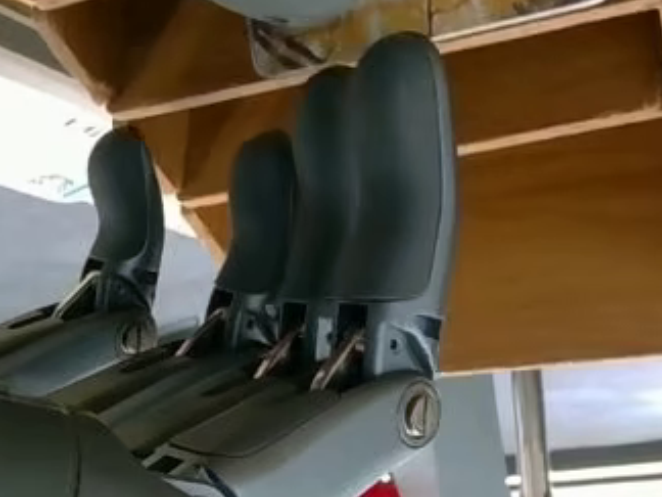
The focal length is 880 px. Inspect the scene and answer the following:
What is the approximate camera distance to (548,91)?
17.1 centimetres

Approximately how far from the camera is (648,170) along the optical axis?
211 millimetres

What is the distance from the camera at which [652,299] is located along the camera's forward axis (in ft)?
0.668

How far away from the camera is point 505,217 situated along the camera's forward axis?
0.727 ft

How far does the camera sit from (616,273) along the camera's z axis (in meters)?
0.208
